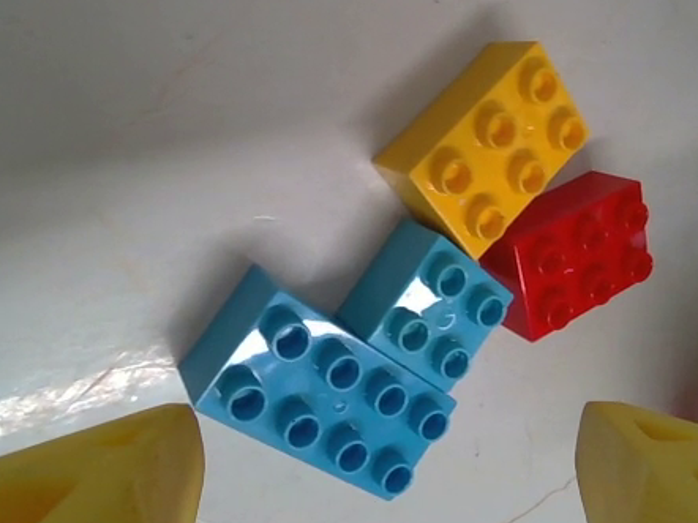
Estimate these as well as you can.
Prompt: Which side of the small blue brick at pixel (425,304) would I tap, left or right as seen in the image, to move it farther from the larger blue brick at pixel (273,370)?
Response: left

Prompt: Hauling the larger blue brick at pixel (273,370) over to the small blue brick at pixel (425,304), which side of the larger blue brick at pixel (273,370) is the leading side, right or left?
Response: right

